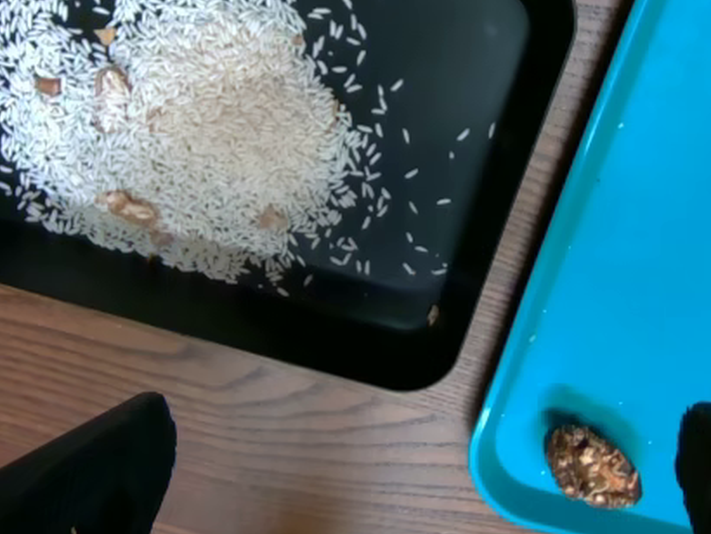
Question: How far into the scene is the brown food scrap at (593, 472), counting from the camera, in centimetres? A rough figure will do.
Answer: 28 centimetres.

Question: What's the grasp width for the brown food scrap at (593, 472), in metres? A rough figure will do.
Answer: 0.03 metres.

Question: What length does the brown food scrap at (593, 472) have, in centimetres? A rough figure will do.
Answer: 6 centimetres.

